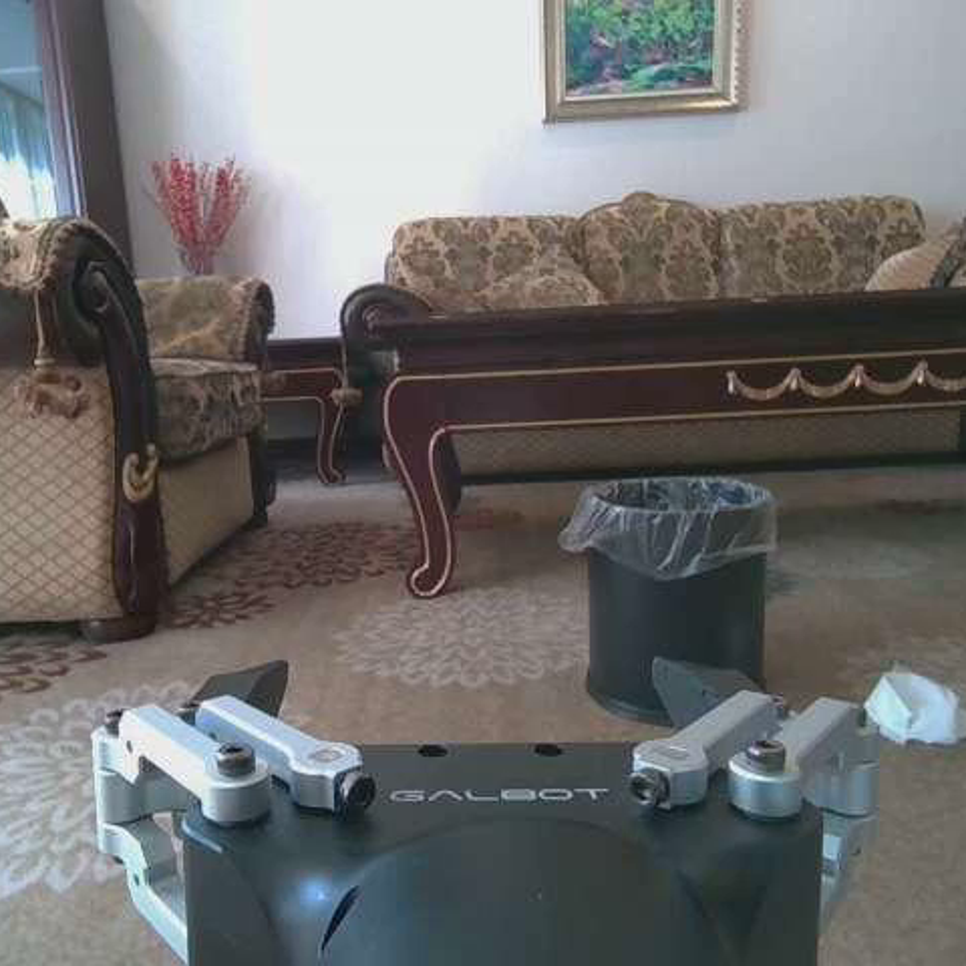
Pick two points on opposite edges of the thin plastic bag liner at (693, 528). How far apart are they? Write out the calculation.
Physical size ~ 24.2 cm
Endpoints: (564, 528), (775, 528)
Apparent size = 775 - 564 = 211 px
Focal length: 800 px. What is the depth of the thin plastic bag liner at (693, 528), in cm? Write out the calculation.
Distance from the camera = focal length * physical size / apparent size = 800 * 24.2 / 211 = 91.8 cm
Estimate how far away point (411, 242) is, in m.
3.07
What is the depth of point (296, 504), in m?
2.43
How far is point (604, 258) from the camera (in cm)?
305.6
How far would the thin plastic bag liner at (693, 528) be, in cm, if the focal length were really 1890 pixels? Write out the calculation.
Distance from the camera = focal length * physical size / apparent size = 1890 * 24.2 / 211 = 216.8 cm
